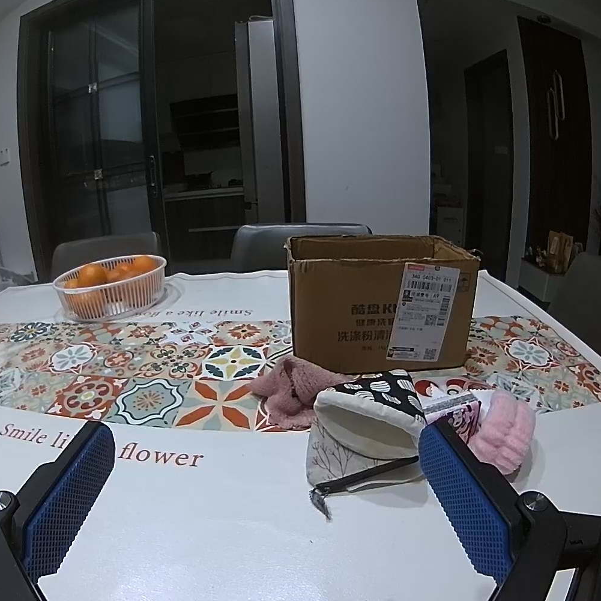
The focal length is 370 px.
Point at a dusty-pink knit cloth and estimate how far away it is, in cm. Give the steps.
Position in the image: (292, 386)
Opposite edges: (269, 417), (314, 364)
Apparent size = √((314 - 269)² + (417 - 364)²) = 70 px
Real size ≈ 7.4 cm
Distance from the camera = focal length × real size / apparent size = 370 × 7.4 / 70 = 39.1 cm
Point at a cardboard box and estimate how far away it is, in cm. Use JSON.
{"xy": [346, 280], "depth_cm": 40.6}
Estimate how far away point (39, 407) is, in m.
0.415
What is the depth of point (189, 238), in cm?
361.2
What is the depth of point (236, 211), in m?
3.482
